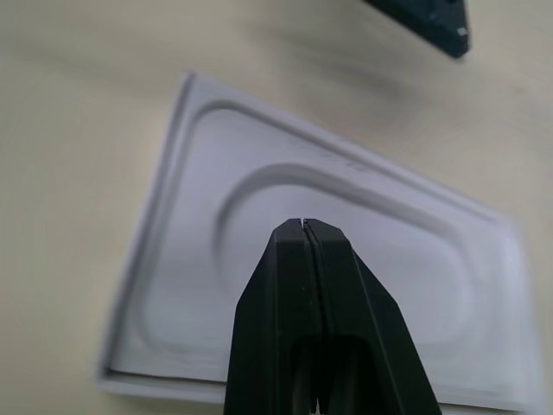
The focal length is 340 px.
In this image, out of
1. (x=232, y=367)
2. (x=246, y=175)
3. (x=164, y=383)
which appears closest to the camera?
(x=232, y=367)

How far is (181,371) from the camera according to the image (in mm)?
86

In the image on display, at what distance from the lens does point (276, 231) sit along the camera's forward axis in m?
0.08

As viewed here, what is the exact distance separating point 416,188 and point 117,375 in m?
0.14

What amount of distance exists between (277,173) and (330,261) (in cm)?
6.2

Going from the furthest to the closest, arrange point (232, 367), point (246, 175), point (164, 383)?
point (246, 175), point (164, 383), point (232, 367)

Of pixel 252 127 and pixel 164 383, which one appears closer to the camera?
pixel 164 383

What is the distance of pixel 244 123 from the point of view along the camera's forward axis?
127 mm

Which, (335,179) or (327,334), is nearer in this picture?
(327,334)

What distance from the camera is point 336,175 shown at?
0.454ft

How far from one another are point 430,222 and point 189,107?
116mm

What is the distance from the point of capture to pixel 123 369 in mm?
82

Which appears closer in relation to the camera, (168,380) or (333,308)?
(333,308)

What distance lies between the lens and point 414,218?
15.2 cm

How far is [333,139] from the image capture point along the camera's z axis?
147 millimetres

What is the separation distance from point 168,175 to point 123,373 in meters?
0.06

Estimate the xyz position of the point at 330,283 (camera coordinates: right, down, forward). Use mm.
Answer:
(11, 15, 65)

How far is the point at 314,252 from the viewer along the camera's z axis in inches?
2.84

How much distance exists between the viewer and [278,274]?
2.62 inches

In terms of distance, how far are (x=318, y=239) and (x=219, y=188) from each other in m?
0.05

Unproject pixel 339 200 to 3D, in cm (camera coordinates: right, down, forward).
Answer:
(2.7, -0.3, 13.6)

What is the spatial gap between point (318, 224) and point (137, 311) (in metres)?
0.05

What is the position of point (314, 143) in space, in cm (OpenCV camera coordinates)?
(1.7, -2.6, 13.9)
